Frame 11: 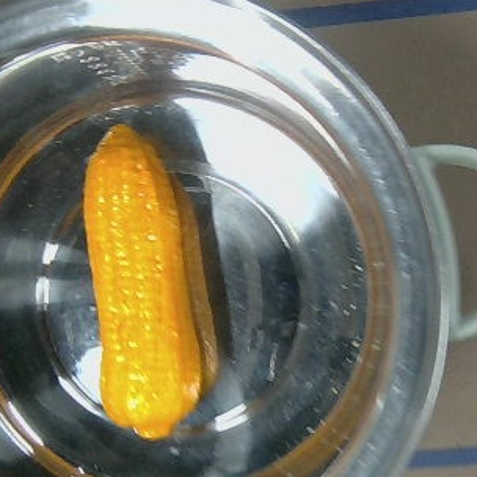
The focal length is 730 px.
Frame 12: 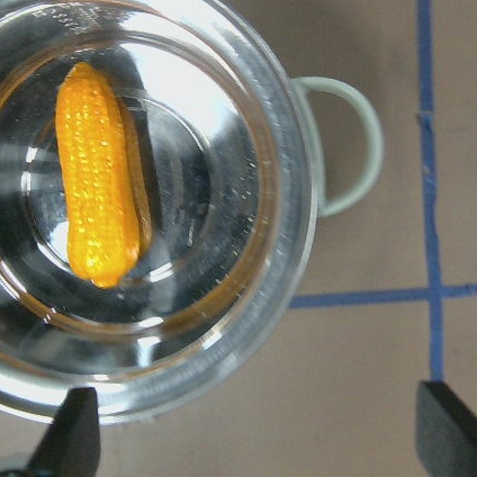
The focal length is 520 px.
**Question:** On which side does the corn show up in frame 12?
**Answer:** left

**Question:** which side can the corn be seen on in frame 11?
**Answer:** left

